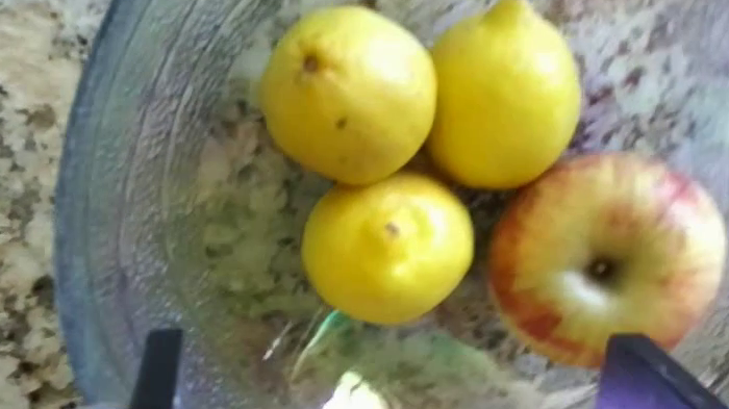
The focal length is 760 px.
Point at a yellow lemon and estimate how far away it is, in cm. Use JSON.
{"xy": [386, 240], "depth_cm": 26.7}
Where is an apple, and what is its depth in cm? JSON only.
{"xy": [608, 237], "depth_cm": 26.7}
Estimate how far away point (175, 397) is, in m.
0.130
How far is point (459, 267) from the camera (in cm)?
28.3
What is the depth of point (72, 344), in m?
0.230
